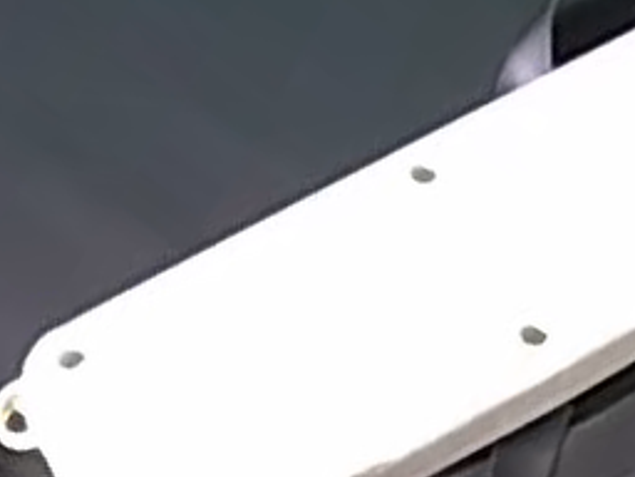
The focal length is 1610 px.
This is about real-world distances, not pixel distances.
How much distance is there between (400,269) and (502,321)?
0.070ft

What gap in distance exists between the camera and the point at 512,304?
0.927 feet

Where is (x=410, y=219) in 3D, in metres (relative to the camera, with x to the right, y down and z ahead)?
(0.017, -0.003, 0.294)

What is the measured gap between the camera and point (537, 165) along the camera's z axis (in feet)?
0.977

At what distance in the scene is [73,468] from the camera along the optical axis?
0.930 feet

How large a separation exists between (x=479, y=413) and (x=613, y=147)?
0.059 metres

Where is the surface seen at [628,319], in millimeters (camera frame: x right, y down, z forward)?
(55, 14, 280)

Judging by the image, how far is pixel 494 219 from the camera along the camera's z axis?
0.959ft

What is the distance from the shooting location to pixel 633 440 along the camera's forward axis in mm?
288

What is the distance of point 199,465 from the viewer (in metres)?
0.276

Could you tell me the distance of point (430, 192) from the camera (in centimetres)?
29.7

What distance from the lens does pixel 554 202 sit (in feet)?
0.961

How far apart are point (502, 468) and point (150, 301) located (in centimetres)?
7.0

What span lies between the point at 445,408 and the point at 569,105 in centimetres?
6.8

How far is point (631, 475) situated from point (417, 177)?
0.067 metres

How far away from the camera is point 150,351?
0.288 metres

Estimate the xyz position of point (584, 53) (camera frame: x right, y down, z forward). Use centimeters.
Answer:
(5.2, -3.6, 31.0)
